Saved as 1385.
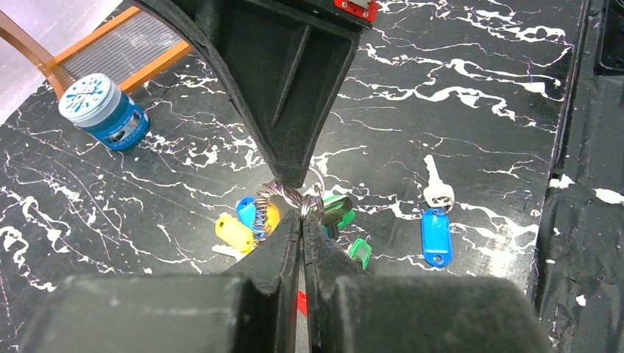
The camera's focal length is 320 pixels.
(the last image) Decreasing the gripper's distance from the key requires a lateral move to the right.
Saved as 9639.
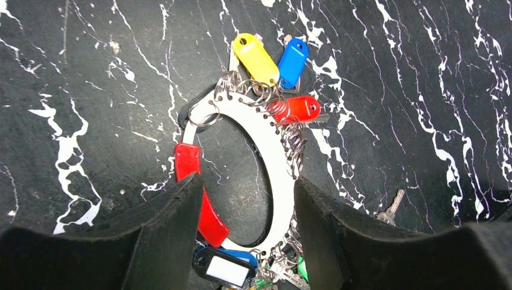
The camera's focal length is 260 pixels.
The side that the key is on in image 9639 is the right.
